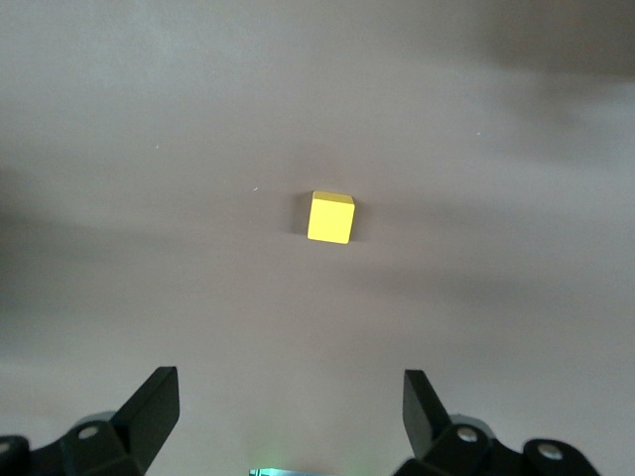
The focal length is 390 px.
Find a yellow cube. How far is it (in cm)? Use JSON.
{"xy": [331, 208], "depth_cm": 45.1}
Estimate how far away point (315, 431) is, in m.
0.616
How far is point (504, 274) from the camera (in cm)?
52.8
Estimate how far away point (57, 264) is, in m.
0.525
